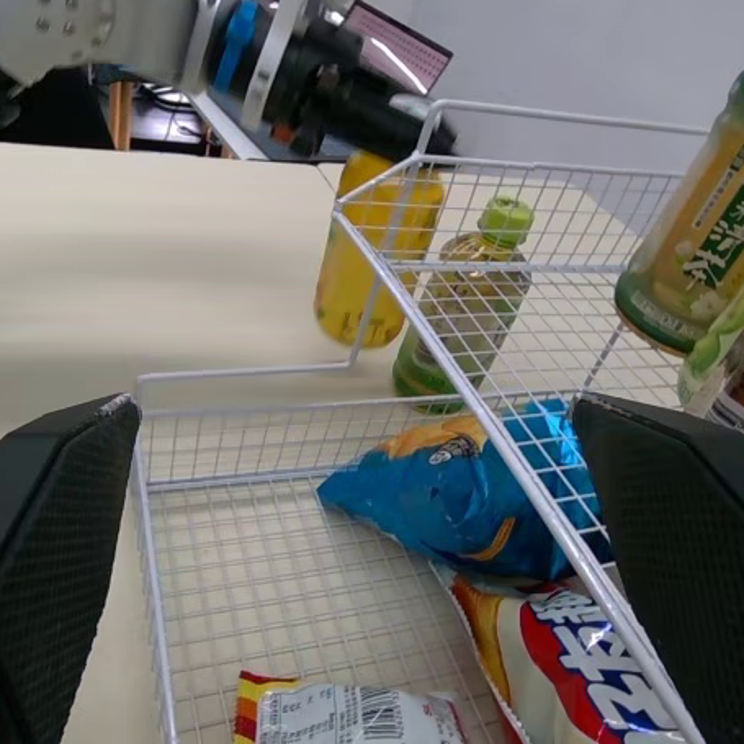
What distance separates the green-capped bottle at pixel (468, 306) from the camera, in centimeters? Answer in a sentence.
Looking through the camera, the green-capped bottle at pixel (468, 306) is about 38.2 centimeters away.
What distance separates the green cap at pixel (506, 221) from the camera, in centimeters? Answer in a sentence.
Looking through the camera, the green cap at pixel (506, 221) is about 36.5 centimeters away.
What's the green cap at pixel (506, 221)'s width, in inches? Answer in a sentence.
The green cap at pixel (506, 221) is roughly 1.1 inches across.
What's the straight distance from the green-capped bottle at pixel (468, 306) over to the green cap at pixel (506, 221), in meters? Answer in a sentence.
The estimated distance from the green cap at pixel (506, 221) to the green-capped bottle at pixel (468, 306) is 0.053 meters.
